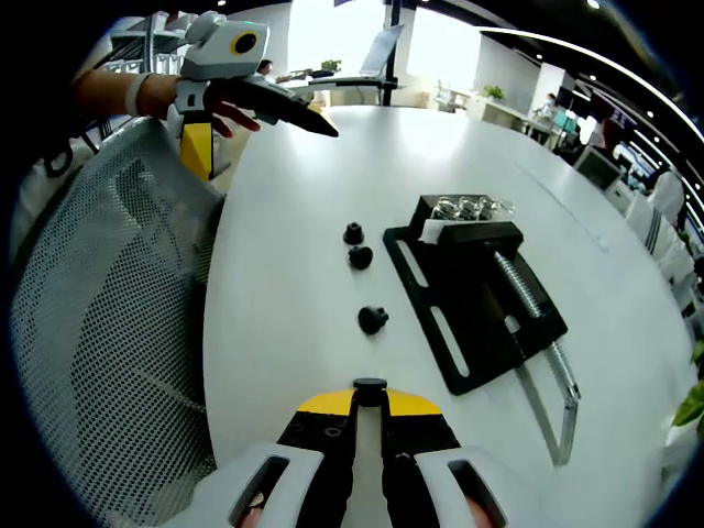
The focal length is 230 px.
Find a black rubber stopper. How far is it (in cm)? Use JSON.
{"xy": [372, 318], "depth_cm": 14.8}
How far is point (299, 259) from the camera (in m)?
0.19
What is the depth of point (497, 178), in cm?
33.8
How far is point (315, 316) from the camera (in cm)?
16.0
